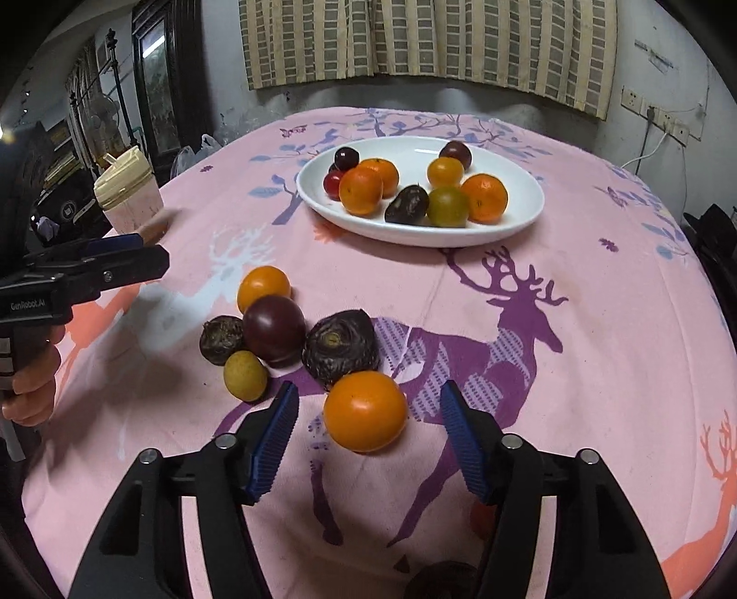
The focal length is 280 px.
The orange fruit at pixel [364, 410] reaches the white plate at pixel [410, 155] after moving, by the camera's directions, 55 millimetres right, 248 millimetres up and 220 millimetres forward.
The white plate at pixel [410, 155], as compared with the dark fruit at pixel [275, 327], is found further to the right in the image.
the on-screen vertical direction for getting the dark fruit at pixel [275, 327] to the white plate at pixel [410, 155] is up
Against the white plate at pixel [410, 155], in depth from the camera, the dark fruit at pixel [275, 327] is closer.
